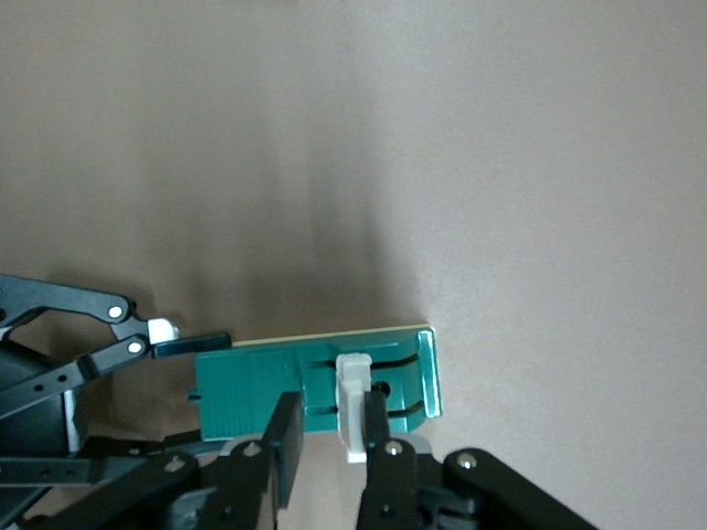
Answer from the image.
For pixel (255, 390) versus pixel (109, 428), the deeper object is pixel (109, 428).
